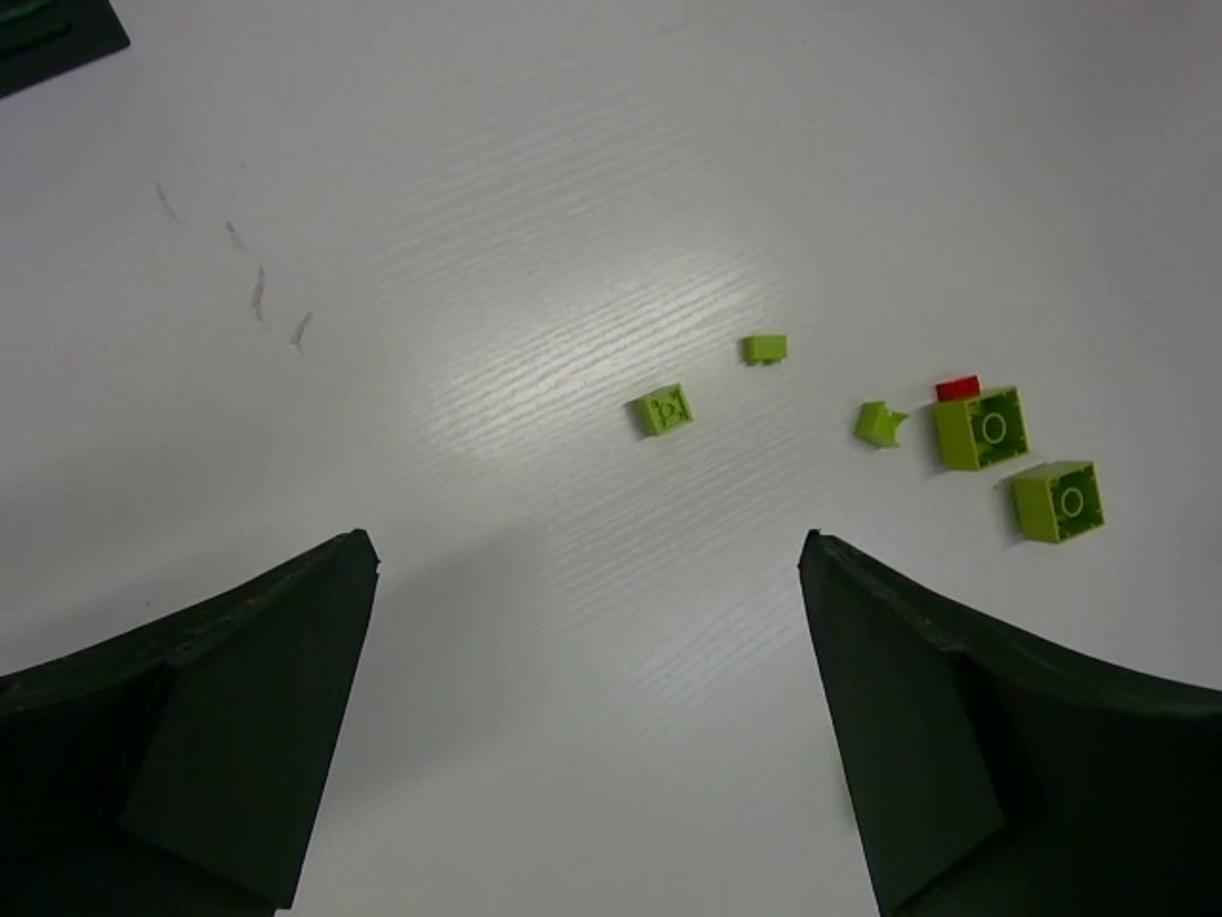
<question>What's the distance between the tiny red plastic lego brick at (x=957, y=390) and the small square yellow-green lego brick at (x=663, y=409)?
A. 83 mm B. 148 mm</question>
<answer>B. 148 mm</answer>
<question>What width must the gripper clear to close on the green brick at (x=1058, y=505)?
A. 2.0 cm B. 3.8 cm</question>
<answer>B. 3.8 cm</answer>
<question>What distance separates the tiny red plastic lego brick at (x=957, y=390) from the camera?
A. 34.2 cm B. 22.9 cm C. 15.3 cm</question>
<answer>A. 34.2 cm</answer>
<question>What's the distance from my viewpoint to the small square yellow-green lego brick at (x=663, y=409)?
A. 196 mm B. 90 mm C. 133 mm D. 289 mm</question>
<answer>D. 289 mm</answer>
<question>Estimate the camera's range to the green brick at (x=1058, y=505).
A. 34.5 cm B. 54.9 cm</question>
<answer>A. 34.5 cm</answer>
